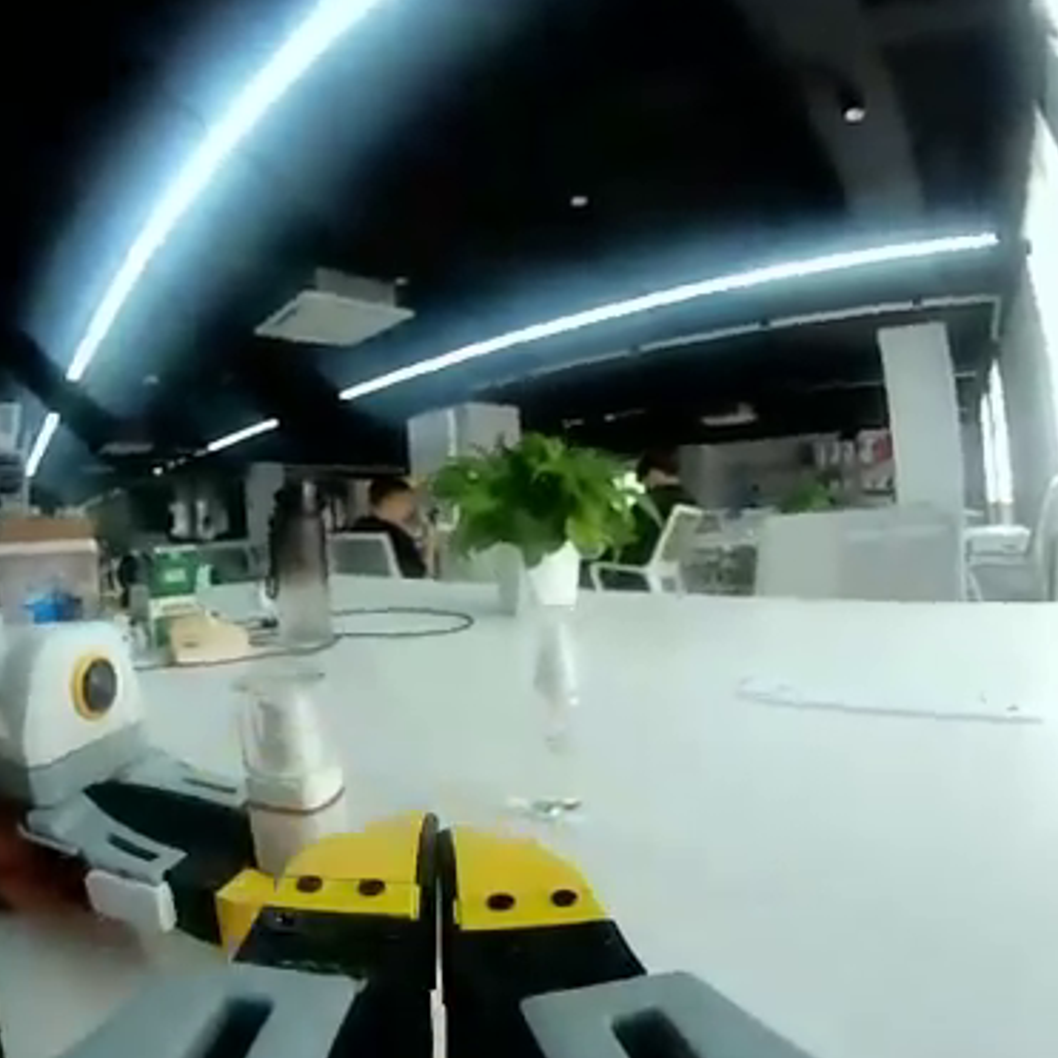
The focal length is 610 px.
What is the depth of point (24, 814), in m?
0.166
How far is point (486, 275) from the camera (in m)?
3.635
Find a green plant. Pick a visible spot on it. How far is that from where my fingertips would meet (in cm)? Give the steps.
Where the fingertips would meet: pixel (507, 778), depth ≈ 12.8 cm
Green plant: pixel (531, 497), depth ≈ 94.6 cm
Forward = object depth - fingertip depth = 94.6 - 12.8 = 81.8 cm
Right of the fingertips ≈ 10.5 cm
Down from the fingertips ≈ -10.9 cm
Straight-line distance = √(forward² + right² + down²) = √(81.8² + 10.5² + (-10.9)²) = 83.2 cm
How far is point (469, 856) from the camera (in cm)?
9.3
